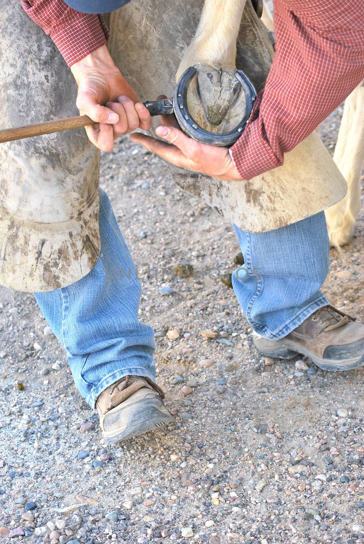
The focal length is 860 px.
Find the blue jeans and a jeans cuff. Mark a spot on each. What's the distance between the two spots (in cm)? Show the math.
Blue jeans: pixel (117, 299), depth ≈ 151.2 cm
Jeans cuff: pixel (296, 319), depth ≈ 158.2 cm
Difference across the image ≈ 32.6 cm
Depth difference = 158.2 - 151.2 = 7.0 cm
Distance = sqrt(difference across the image^2 + depth difference^2) = sqrt(32.6^2 + 7.0^2) = 33.3 cm
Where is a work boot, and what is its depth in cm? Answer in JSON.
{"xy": [131, 408], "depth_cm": 141.6}
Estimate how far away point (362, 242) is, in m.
1.939
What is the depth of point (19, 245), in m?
1.398
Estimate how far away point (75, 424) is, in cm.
154.9
